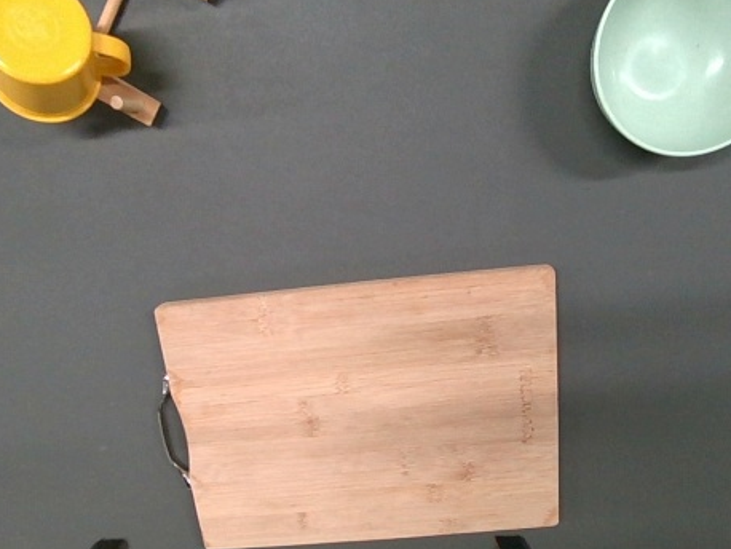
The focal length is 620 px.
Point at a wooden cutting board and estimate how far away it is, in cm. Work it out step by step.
Pixel: (374, 409)
Opposite edges: (186, 428), (556, 394)
Apparent size = sqrt((556 - 186)^2 + (428 - 394)^2) = 372 px
Physical size: about 32.2 cm
Depth = focal length * physical size / apparent size = 620 * 32.2 / 372 = 53.7 cm
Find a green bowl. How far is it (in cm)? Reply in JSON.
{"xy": [696, 45], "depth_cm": 44.5}
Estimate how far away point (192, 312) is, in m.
0.52
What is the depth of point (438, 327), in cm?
51.0
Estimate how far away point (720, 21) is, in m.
0.43
